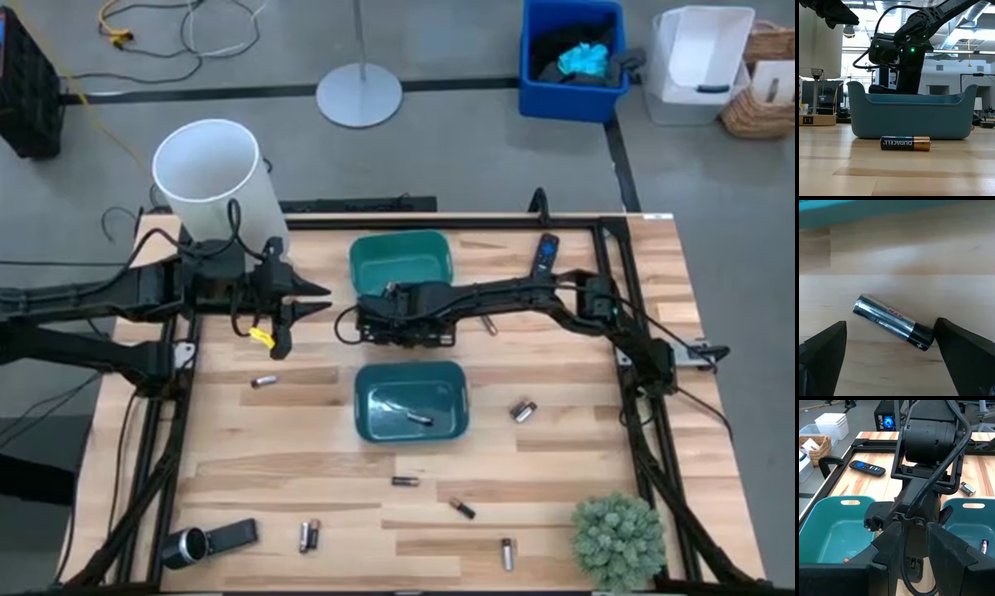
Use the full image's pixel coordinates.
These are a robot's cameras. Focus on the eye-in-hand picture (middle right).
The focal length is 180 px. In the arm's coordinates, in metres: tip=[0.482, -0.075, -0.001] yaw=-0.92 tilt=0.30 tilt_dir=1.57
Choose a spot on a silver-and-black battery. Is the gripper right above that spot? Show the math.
Silver-and-black battery: pixel (893, 322)
Spot straight below the gripper: (891, 329)
Offset right in the image ≈ 0.002 m
Offset up in the image ≈ 0.007 m
Image right, in the arm's axes = (cos(yaw), sin(yaw)) = (cos(-0.92), sin(-0.92)) = (0.606, -0.796)
Image up, in the arm's axes = (-sin(yaw), cos(yaw)) = (0.796, 0.606)
Move = offset right × image right + offset up × image up = 0.002 × (0.606, -0.796) + 0.007 × (0.796, 0.606) = (0.007, 0.003) m
Target = tip + move = (0.482, -0.075) + (0.007, 0.003) = (0.489, -0.072) m
Length of the move = √(0.007² + 0.003²) = 0.008 m
Lined up (within 0.02 m)? 0.008 < 0.02, so yes
